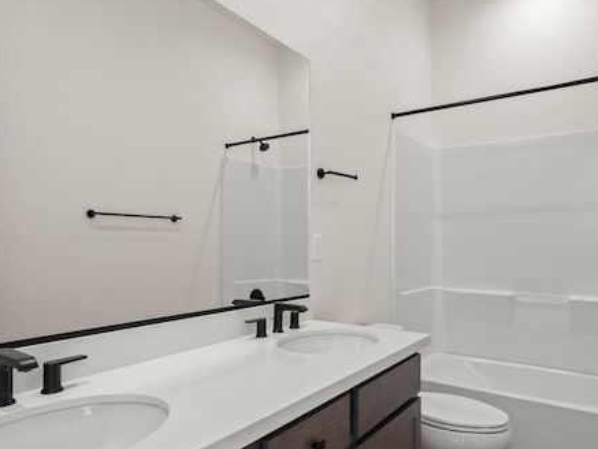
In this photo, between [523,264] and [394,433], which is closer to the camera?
[394,433]

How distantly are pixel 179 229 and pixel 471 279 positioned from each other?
2.44 m

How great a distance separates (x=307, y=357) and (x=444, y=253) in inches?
89.0

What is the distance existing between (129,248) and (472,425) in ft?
5.15

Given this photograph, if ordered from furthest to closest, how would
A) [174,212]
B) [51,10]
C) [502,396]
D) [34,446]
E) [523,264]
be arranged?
[523,264] > [502,396] > [174,212] > [51,10] > [34,446]

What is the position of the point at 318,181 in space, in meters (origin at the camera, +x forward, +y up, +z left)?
(2.02, 0.20, -0.09)

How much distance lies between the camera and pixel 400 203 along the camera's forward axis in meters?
2.79

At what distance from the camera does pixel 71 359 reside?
1.00 metres

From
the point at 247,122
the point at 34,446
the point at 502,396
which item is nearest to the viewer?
the point at 34,446

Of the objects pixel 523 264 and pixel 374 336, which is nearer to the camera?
pixel 374 336

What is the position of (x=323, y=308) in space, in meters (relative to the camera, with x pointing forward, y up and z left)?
(2.04, -0.40, -0.12)

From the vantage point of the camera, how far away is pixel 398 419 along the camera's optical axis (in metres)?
1.41

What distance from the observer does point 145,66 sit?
1.29 meters

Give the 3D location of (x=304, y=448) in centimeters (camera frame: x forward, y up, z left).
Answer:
(97, -51, -1)

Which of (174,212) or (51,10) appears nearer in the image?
(51,10)

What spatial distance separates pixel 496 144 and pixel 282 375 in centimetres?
264

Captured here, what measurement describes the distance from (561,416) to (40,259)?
7.83 ft

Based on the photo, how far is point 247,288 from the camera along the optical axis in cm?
163

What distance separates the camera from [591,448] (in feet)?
6.67

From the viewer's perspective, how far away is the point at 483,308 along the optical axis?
3.04 meters

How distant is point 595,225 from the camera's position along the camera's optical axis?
8.85 feet

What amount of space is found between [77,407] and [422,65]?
3.11 meters

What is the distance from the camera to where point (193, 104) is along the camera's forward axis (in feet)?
4.68
